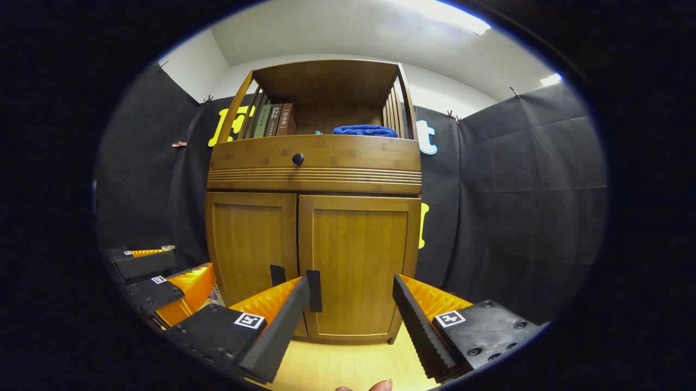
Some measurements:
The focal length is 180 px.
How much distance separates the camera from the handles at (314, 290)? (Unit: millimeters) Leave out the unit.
349

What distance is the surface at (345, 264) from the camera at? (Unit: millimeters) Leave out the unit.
364

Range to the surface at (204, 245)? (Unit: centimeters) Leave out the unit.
67.6

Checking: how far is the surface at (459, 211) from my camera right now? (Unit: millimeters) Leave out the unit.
1002

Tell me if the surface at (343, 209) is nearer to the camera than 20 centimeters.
no

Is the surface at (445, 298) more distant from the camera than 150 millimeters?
no

